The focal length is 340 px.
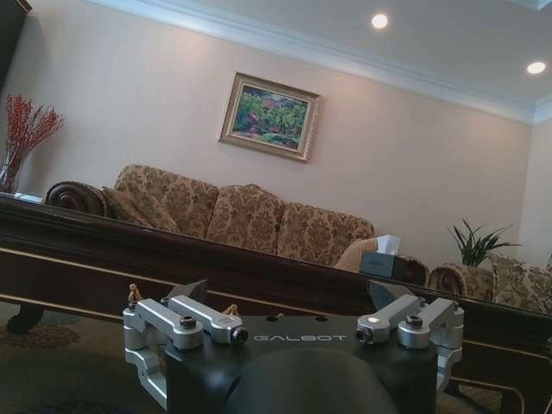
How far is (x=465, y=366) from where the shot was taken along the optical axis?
0.77 m

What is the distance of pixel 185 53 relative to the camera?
9.591 feet

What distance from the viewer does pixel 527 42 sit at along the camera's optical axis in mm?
2581

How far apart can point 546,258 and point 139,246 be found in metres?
3.36

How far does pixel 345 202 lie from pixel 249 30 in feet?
5.78

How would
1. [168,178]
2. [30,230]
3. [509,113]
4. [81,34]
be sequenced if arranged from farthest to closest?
[509,113] → [81,34] → [168,178] → [30,230]

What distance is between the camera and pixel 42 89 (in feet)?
8.96

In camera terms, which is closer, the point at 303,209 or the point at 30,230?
the point at 30,230

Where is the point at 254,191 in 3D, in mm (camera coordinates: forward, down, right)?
(2650, -135, -134)

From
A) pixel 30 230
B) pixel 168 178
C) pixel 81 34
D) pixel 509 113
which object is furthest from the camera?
pixel 509 113

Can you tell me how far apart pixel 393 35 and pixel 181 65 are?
182.2cm

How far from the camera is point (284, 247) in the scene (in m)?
2.50

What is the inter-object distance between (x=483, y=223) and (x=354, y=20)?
2154 millimetres

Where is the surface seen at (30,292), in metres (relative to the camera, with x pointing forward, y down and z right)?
(0.677, 0.170, -0.490)

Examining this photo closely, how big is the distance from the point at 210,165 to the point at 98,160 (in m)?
0.90

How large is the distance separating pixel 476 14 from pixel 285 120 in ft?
5.26

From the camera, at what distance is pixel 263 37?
9.922 feet

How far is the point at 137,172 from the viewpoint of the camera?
2.50m

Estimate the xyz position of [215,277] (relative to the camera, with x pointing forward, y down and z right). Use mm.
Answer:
(721, 146, -121)

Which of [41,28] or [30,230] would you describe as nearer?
[30,230]

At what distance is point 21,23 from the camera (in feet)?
8.92

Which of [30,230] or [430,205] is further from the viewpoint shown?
[430,205]

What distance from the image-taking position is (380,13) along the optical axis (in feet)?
8.54
